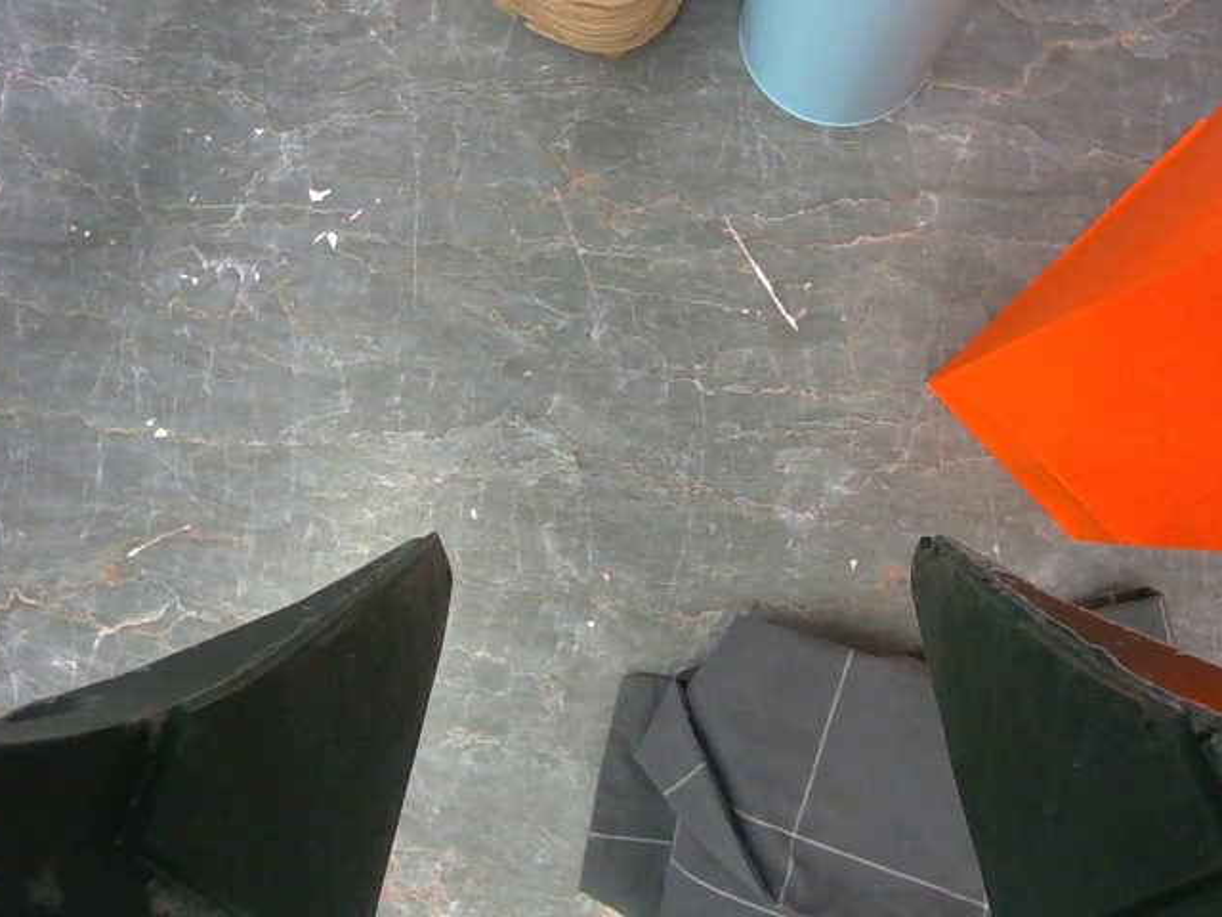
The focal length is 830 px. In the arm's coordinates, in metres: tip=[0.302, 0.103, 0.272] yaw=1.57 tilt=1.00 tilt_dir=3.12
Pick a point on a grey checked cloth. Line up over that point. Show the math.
Grey checked cloth: at (778, 803)
Spot straight below the gripper: (668, 555)
Offset right in the picture ≈ 0.047 m
Offset up in the picture ≈ -0.106 m
Picture right, in the arm's axes = (cos(yaw), sin(yaw)) = (cos(1.57), sin(1.57)) = (0.001, 1.000)
Picture up, in the arm's axes = (-sin(yaw), cos(yaw)) = (-1.000, 0.001)
Move = offset right · picture right + offset up · picture up = 0.047 · (0.001, 1.000) + (-0.106) · (-1.000, 0.001) = (0.106, 0.047) m
Target = tip + move = (0.302, 0.103) + (0.106, 0.047) = (0.408, 0.150) m
Distance to move = √(0.106² + 0.047²) = 0.116 m
Lined up already (within 0.02 m)? 0.116 ≥ 0.02, so no
